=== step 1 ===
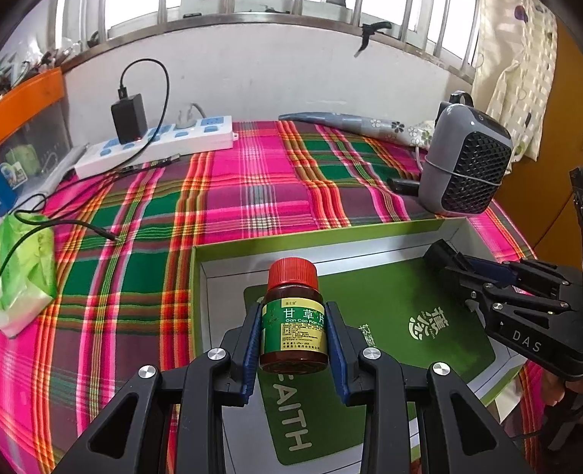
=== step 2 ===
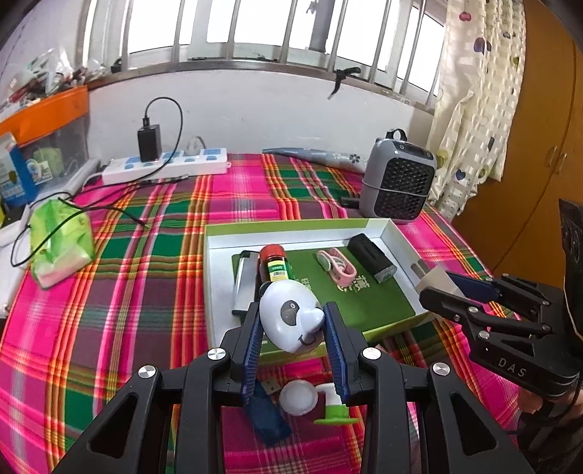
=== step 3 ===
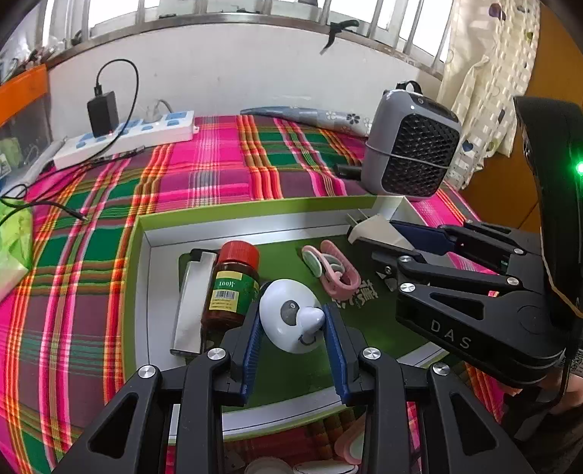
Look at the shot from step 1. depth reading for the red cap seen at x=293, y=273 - 12 cm
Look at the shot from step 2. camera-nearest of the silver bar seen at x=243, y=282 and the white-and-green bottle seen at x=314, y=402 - the white-and-green bottle
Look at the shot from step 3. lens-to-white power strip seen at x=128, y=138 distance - 26 cm
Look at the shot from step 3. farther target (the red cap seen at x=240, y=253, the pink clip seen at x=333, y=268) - the pink clip
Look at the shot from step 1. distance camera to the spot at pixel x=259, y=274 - 16 cm
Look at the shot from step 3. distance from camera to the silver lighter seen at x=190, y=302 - 13 cm
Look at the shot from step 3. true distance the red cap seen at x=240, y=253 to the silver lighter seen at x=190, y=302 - 4 cm
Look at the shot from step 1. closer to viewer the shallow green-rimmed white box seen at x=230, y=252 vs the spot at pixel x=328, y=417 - the spot at pixel x=328, y=417
